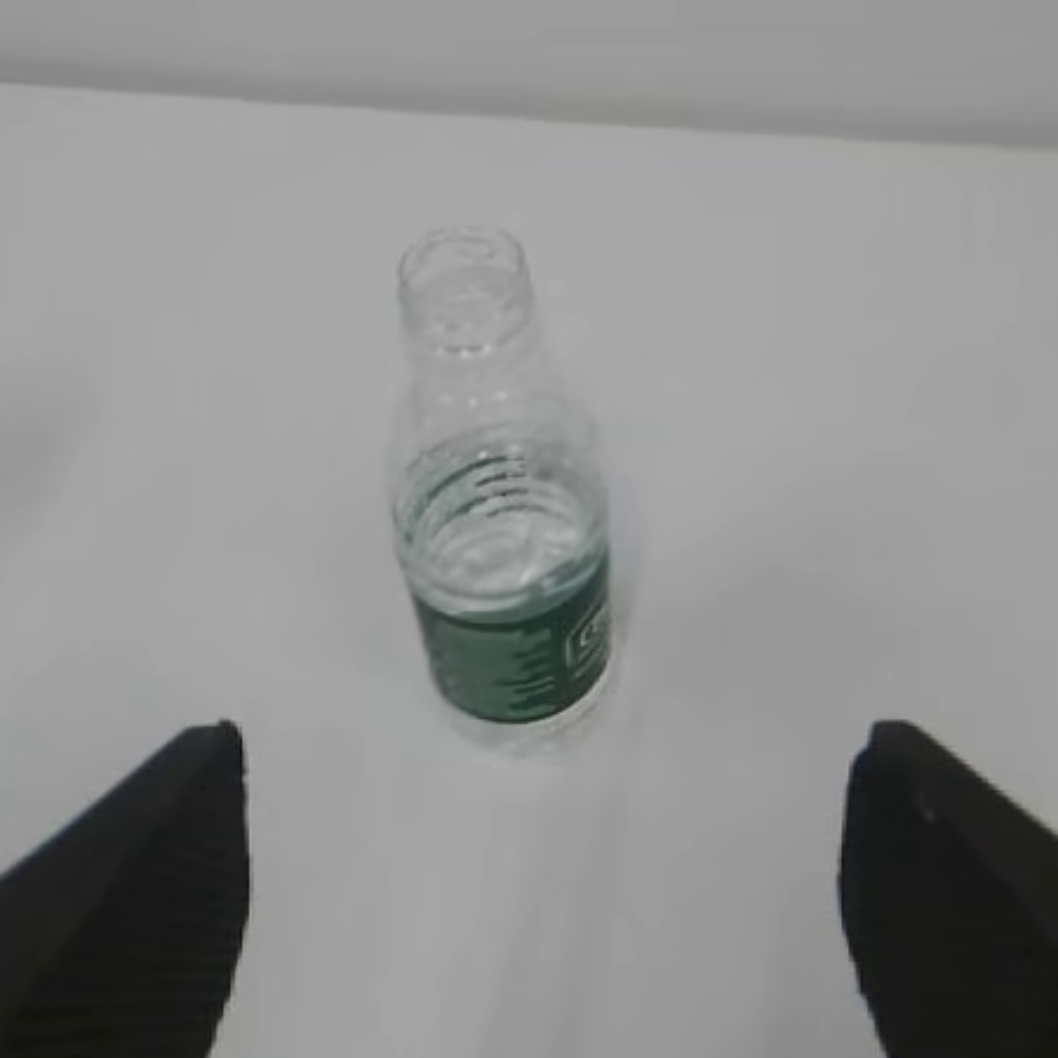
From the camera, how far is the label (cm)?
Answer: 32.8
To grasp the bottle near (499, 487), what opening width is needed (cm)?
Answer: 5.6
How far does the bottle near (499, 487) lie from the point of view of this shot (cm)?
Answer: 29.3
